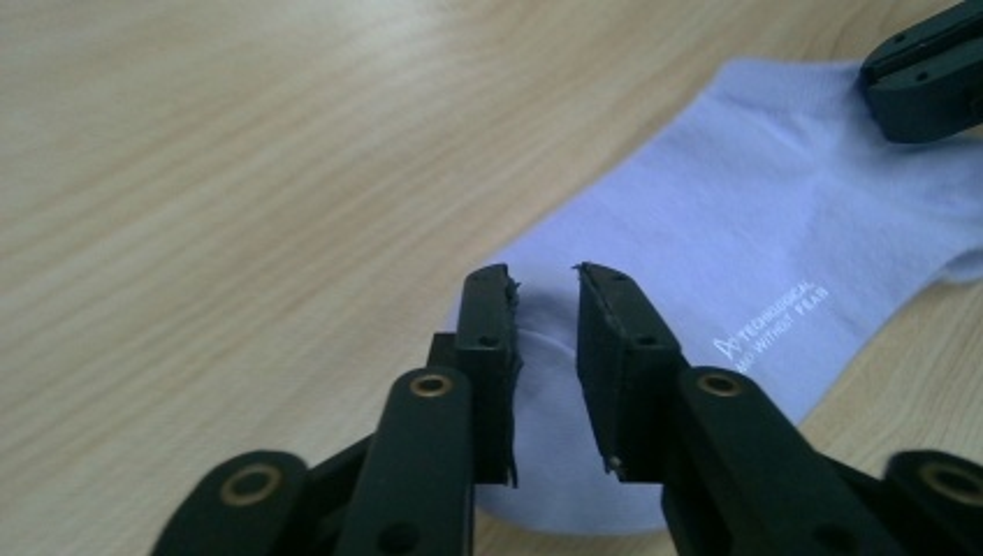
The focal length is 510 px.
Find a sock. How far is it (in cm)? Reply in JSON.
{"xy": [780, 223], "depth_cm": 15.1}
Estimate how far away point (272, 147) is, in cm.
16.1
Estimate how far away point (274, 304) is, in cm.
13.7
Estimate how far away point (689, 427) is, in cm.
6.5
